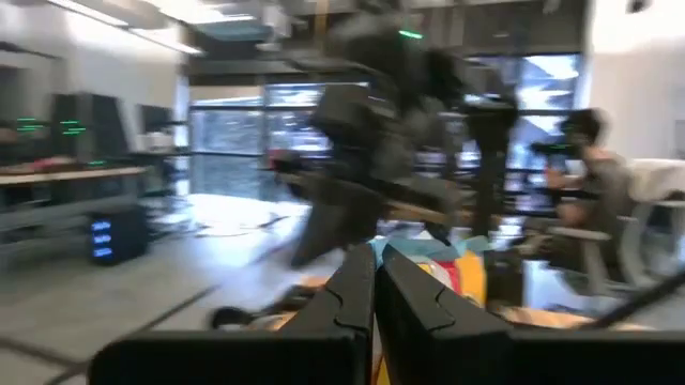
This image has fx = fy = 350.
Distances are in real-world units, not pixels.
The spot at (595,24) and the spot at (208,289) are 4.53 meters apart.
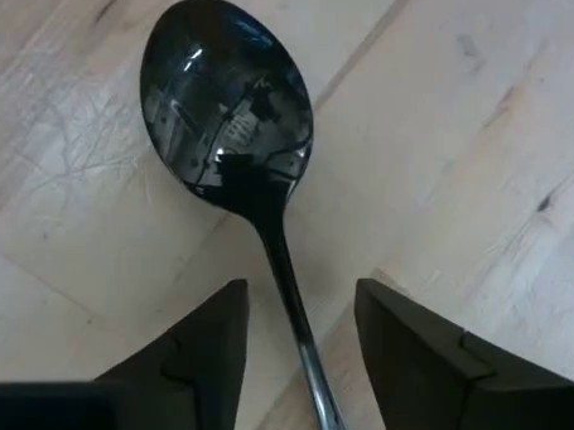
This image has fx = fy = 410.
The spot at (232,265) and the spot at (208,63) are 0.05 meters apart.
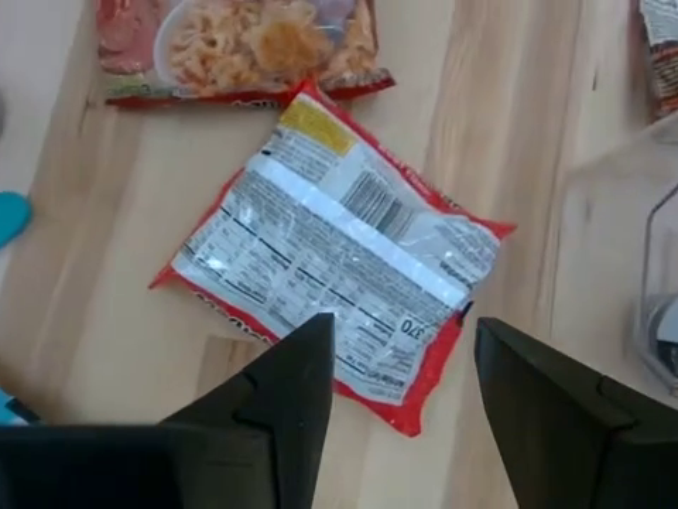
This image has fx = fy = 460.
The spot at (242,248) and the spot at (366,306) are 0.06 meters apart.
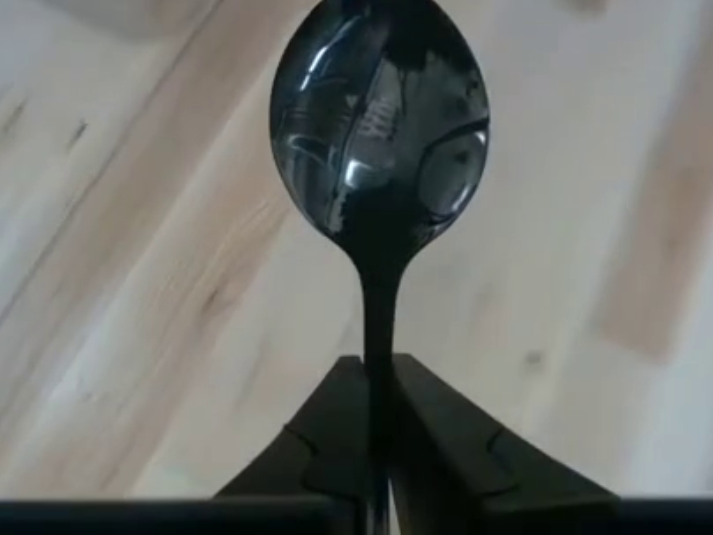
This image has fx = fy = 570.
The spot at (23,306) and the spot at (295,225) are 0.11 meters apart.
